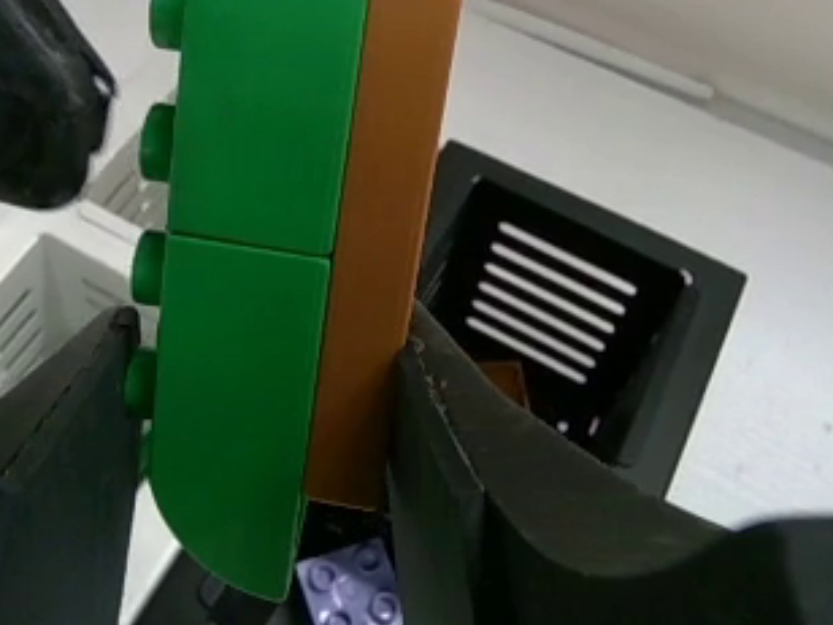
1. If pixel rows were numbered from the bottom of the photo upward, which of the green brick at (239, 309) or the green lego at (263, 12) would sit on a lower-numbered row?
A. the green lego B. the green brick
B
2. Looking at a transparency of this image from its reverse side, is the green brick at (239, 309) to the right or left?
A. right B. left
A
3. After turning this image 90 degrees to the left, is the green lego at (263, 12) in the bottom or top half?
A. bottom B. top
A
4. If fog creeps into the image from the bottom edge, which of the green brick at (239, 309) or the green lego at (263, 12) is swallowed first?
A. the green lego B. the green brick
B
